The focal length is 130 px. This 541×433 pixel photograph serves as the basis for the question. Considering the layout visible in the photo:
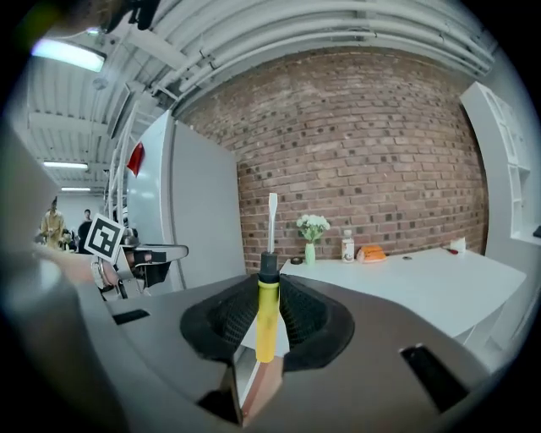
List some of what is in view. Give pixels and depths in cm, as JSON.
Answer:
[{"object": "screwdriver", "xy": [266, 314], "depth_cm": 10.1}]

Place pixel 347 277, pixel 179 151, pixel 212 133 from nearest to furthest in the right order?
pixel 179 151, pixel 347 277, pixel 212 133

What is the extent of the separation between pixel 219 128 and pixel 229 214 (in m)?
0.844

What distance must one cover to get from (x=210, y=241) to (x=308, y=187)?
641 millimetres

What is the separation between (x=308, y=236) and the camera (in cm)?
67.9

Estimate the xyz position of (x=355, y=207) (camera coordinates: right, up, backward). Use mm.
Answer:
(506, 44, -677)

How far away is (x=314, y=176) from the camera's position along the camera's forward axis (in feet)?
2.465

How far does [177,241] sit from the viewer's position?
41.8cm

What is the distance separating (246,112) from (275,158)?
529mm

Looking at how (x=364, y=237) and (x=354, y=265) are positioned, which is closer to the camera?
(x=354, y=265)

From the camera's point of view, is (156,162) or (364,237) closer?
(156,162)

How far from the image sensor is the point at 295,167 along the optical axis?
2.593 feet

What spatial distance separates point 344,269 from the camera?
57.3cm

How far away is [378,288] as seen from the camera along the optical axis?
364 millimetres

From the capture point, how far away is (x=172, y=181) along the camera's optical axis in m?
0.406

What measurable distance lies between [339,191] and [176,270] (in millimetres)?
896

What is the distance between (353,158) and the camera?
65.7 centimetres

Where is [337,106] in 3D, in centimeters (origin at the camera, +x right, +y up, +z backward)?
(45.6, 73.6, -64.7)
